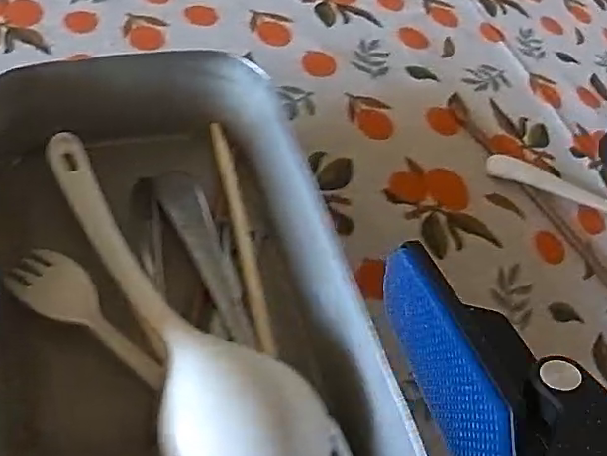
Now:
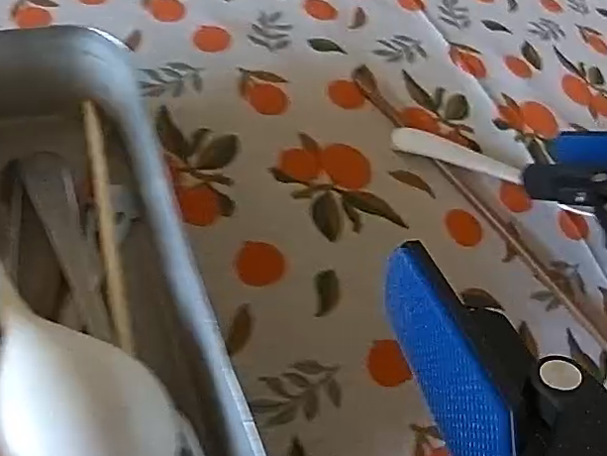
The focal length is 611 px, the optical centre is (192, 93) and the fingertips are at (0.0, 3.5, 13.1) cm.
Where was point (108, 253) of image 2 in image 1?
[248, 269]
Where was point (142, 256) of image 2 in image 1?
[274, 271]
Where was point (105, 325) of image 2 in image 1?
[250, 336]
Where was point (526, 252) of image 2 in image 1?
[602, 271]
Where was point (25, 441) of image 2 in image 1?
[194, 449]
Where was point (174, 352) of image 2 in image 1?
[310, 361]
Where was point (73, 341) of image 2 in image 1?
[233, 352]
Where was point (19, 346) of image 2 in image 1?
[185, 358]
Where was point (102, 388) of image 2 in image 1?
[272, 396]
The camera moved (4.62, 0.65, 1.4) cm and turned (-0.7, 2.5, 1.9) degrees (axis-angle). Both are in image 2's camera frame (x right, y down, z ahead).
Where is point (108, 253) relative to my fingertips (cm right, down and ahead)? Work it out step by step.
Match in image 1: (248, 269)
Lens distortion: small
Corrected for the turn = (248, 269) rotated by (0.7, -2.5, -1.9) degrees = (227, 259)
Shift in x = 227 - 108 = 119 px
Pixels from centre = 227 - 192 = 35 px
Depth = (focal length × move right - pixels from centre × move ahead) / shift = (611 × 4.62 - 35 × 1.4) / 119 = (2822.82 - 49) / 119 = 2773.82 / 119 = 23.3 cm
Right of the camera ≈ -3.3 cm
Down from the camera ≈ 6.3 cm
Offset = (right, down, depth) - fingertips = (-3.3, 6.3, 23.3) - (0.0, 3.5, 13.1) = (-3.3, 2.8, 10.2) cm
Between the fingers? no
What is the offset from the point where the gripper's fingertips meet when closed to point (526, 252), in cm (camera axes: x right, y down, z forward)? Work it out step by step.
Match in image 1: (602, 271)
Lens distortion: too large to triangulate
Estimated depth ≈ 25.4 cm
Right of the camera ≈ 16.0 cm
Down from the camera ≈ 7.6 cm
Offset = (right, down, depth) - fingertips = (16.0, 7.6, 25.4) - (0.0, 3.5, 13.1) = (16.0, 4.1, 12.3) cm
Between the fingers? no
